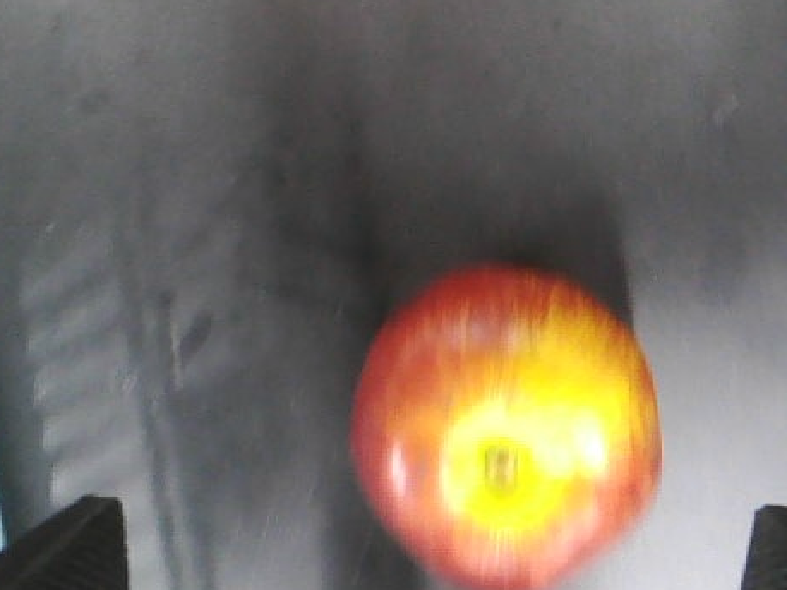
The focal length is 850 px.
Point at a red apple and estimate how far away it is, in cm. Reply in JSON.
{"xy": [506, 439], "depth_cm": 17.7}
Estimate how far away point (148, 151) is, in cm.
28.1
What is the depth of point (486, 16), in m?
0.26
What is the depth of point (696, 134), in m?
0.24
